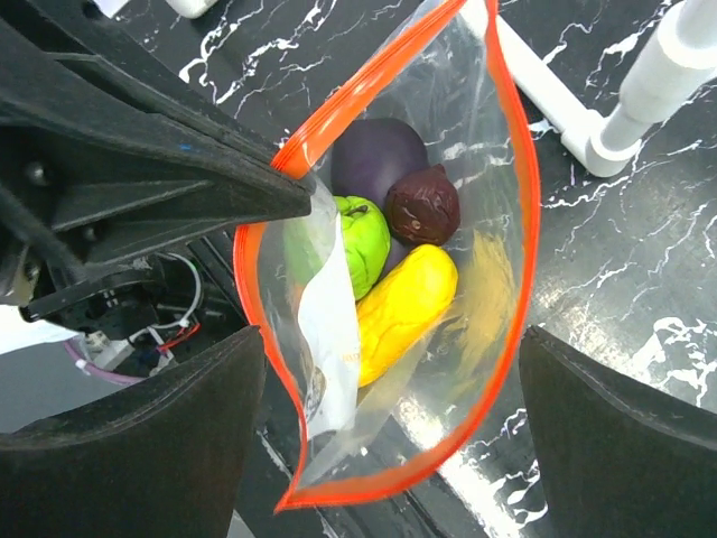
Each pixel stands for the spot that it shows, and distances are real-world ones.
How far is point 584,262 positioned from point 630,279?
0.118ft

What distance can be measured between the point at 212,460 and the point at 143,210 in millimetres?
96

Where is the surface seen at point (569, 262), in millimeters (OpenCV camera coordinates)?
(166, -5, 369)

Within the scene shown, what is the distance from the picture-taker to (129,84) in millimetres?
140

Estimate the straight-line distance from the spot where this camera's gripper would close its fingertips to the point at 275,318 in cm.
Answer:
6.9

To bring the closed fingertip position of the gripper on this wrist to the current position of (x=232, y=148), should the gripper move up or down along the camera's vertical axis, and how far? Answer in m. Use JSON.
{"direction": "up", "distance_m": 0.059}

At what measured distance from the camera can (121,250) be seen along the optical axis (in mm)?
171

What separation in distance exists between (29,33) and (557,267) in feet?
1.135

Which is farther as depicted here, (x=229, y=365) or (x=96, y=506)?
(x=229, y=365)

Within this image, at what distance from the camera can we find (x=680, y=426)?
0.070 meters

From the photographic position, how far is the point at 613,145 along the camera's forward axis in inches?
12.46

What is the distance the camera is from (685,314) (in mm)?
343

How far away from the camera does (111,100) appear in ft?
0.436

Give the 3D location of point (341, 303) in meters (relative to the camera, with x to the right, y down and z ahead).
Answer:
(-0.007, 0.015, 0.220)

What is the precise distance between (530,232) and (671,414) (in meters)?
0.105

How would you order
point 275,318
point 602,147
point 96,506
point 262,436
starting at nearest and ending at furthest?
point 96,506, point 275,318, point 602,147, point 262,436

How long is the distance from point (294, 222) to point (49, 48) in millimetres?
89

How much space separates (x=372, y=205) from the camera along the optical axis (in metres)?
0.308

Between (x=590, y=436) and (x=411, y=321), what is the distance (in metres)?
0.207

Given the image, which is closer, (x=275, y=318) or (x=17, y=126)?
(x=17, y=126)

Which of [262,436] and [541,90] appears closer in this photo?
[541,90]

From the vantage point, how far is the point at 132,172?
15.1 cm

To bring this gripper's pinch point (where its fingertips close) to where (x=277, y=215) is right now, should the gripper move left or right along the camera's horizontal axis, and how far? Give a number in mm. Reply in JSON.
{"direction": "left", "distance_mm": 39}

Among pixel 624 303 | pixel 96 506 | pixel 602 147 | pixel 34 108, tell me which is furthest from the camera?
pixel 624 303

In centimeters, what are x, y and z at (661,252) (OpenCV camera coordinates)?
(23.3, -1.2, 35.3)

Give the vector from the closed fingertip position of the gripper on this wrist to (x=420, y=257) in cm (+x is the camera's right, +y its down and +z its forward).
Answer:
(2.9, -2.8, 15.5)

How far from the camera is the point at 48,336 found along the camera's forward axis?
0.330 meters
